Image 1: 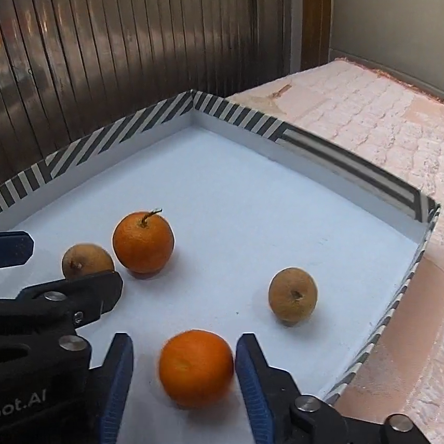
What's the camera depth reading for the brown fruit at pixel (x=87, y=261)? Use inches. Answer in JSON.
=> {"estimate_in": 6.1}
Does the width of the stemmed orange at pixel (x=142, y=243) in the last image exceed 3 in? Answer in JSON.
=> {"estimate": false}
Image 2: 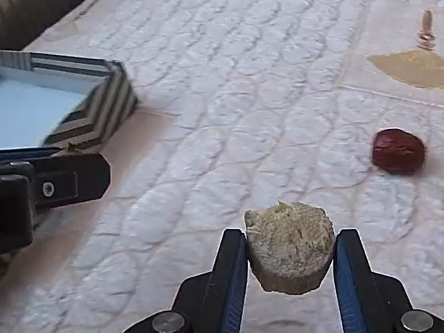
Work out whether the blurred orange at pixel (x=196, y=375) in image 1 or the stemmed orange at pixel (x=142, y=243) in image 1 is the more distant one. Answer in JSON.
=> {"estimate": "stemmed orange"}
